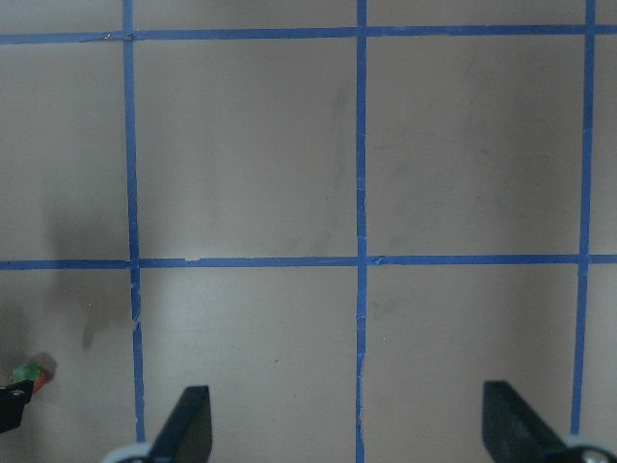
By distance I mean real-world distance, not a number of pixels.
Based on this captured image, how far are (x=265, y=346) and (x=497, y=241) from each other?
27.3cm

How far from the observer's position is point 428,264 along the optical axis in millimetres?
479

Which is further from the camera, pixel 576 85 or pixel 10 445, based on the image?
pixel 10 445

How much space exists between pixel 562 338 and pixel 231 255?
0.369 meters

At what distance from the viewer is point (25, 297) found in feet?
1.587

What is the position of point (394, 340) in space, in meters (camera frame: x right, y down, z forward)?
(0.092, 0.116, 0.486)

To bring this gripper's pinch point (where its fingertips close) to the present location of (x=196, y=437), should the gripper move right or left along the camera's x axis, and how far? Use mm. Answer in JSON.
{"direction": "left", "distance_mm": 45}

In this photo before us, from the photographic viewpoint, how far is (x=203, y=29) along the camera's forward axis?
46.0 cm

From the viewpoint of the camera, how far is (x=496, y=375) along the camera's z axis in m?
0.489

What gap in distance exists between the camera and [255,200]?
1.556 feet

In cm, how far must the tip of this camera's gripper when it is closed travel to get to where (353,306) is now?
32.6

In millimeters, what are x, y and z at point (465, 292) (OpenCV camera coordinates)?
(167, 64, 481)

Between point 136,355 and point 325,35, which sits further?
point 136,355

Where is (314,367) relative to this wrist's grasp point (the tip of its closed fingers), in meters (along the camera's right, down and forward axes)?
(-0.007, 0.088, 0.329)

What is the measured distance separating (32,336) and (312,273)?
0.314 m

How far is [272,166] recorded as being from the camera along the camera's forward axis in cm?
47.1

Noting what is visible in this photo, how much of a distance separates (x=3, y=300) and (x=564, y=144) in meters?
0.621

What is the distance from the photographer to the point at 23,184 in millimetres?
474

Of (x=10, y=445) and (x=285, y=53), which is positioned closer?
(x=285, y=53)

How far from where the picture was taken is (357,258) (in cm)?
47.9

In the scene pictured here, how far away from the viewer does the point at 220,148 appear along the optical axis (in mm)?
470

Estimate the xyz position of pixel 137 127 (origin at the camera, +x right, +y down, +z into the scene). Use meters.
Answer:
(-0.180, -0.111, 0.469)

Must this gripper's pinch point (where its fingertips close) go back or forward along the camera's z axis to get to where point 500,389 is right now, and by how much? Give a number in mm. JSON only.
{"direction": "back", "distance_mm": 22}

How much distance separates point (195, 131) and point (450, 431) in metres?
0.428

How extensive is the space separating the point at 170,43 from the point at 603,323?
1.794 ft
